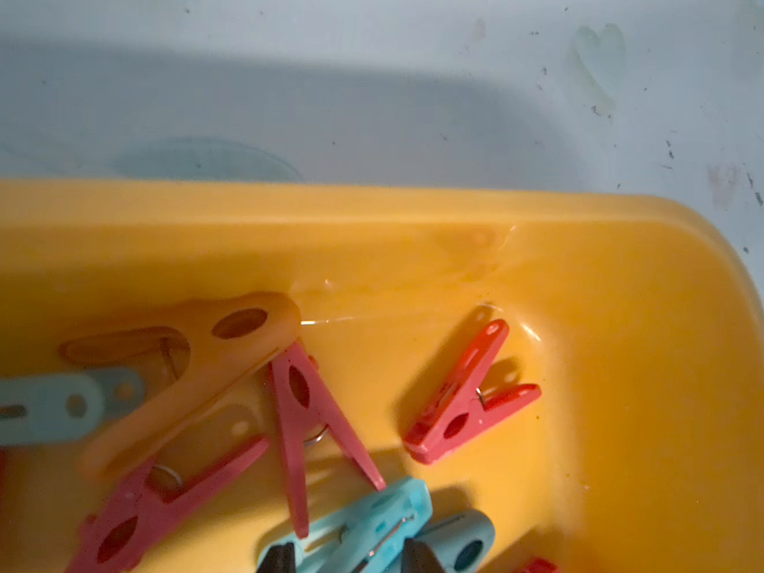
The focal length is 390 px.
> If you swept your gaze across the photo from one side edge to the other, which edge, right or left, should you start from to reach the orange clothespin at <196, 379> as late as possible?
A: right
B: left
A
> In 'from the camera, the orange clothespin at <196, 379> is on the ___ of the teal clothespin at <382, 515>', which option is correct, right or left?
A: left
B: right
A
> Suppose a check flags an error unless the lone red clothespin at <467, 397> sits left of the gripper from the camera's view. Would the check pass?
A: yes
B: no
B
> Were both items moved onto the same ray from the camera without changing their distances, which would be the occluded one, the lone red clothespin at <467, 397> or the orange clothespin at <196, 379>?
A: the orange clothespin
B: the lone red clothespin
B
> If y coordinates were measured upward from the bottom edge of the photo, which of the teal clothespin at <382, 515> or the orange clothespin at <196, 379> would have the larger y?
A: the orange clothespin
B: the teal clothespin
A
> A graduated filter darkens the photo progressively toward its top edge. Which of the orange clothespin at <196, 379> or the teal clothespin at <382, 515> gets darkened more?
A: the orange clothespin
B: the teal clothespin
A
